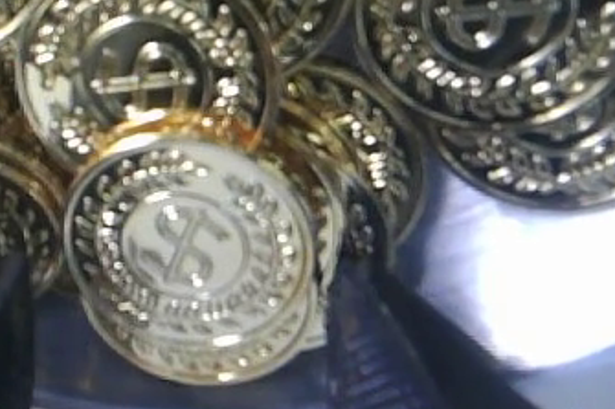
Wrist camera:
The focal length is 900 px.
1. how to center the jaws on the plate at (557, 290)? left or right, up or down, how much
Move 0.049 m to the right and 0.003 m up.
